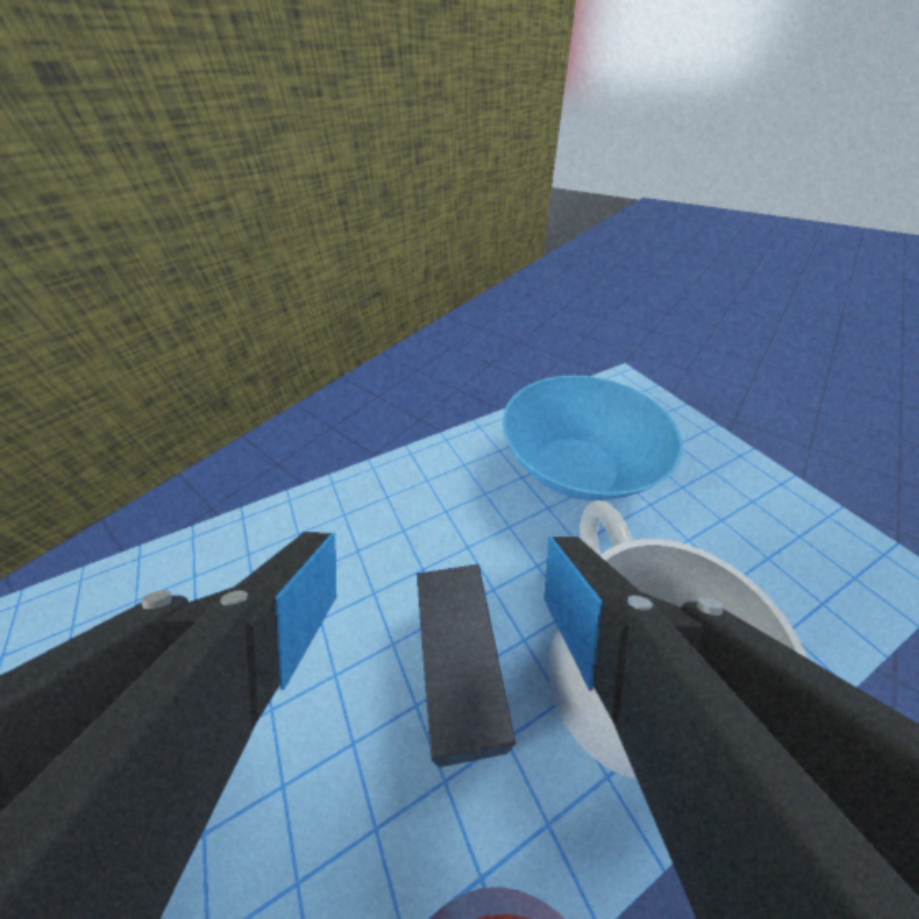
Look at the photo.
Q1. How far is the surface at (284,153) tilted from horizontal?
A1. 90 deg.

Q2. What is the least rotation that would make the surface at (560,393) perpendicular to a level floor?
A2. 29 deg.

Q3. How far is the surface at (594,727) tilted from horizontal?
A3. 90 deg.

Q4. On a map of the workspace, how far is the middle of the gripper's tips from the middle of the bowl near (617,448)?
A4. 162 mm.

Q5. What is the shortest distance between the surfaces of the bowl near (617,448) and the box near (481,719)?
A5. 68 mm.

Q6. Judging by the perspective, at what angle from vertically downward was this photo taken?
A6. 43 deg.

